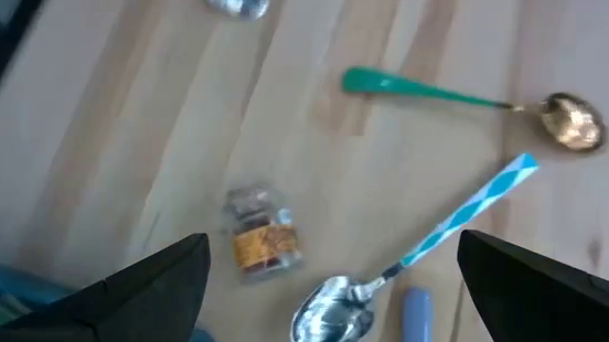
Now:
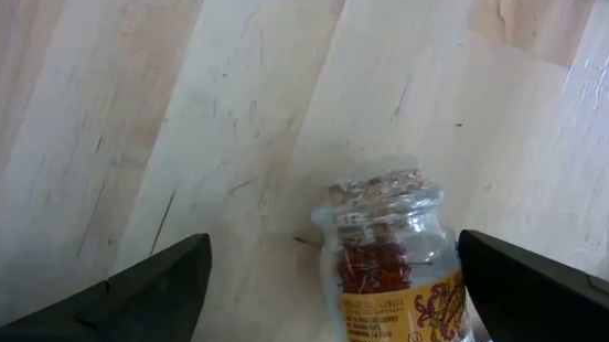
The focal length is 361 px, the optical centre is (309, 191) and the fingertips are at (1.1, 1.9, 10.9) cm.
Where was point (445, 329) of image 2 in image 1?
[276, 247]
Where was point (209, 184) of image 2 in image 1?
[177, 208]
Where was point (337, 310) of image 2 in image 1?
[232, 248]
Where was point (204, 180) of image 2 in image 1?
[175, 206]
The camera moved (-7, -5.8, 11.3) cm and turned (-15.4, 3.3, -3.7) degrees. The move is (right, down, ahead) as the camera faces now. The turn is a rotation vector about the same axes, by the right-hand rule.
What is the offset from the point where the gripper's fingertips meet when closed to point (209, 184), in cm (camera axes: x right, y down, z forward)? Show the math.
Same point in image 1: (177, 208)
Lens distortion: small
Without the rotation = (177, 208) rotated by (15.4, -3.3, 3.7) degrees = (151, 99)
Shift in y = 99 − 184 = -85 px
Pixels from centre = 99 − 191 = -92 px
Depth = (focal length × move down − pixels from centre × move ahead) ÷ shift = (361 × (-5.8) − (-92) × 11.3) ÷ (-85) = (-2093.8 − (-1039.6)) ÷ (-85) = -1054.2 ÷ (-85) = 12.4 cm
Right of the camera = (x − centre x) × depth ÷ focal length = (209 − 309) × 12.4 ÷ 361 = -3.4 cm
Down from the camera = (y − centre y) × depth ÷ focal length = (184 − 191) × 12.4 ÷ 361 = -0.2 cm
From the fingertips = (right, down, depth) − fingertips = (-3.4, -0.2, 12.4) − (1.1, 1.9, 10.9) = (-4.5, -2.1, 1.5) cm
Would the fingertips close on that exact spot? no
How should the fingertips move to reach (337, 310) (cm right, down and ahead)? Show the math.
Same point in image 1: (232, 248)
Lens distortion: small
Without the rotation = (232, 248) rotated by (15.4, -3.3, 3.7) degrees = (210, 145)
Shift in y = 145 − 310 = -165 px
Pixels from centre = 145 − 191 = -46 px
Depth = (focal length × move down − pixels from centre × move ahead) ÷ shift = (361 × (-5.8) − (-46) × 11.3) ÷ (-165) = (-2093.8 − (-519.8)) ÷ (-165) = -1574 ÷ (-165) = 9.5 cm
Right of the camera = (x − centre x) × depth ÷ focal length = (337 − 309) × 9.5 ÷ 361 = 0.7 cm
Down from the camera = (y − centre y) × depth ÷ focal length = (310 − 191) × 9.5 ÷ 361 = 3.1 cm
From the fingertips = (right, down, depth) − fingertips = (0.7, 3.1, 9.5) − (1.1, 1.9, 10.9) = (-0.4, 1.2, -1.4) cm
Would the fingertips close on that exact spot? yes
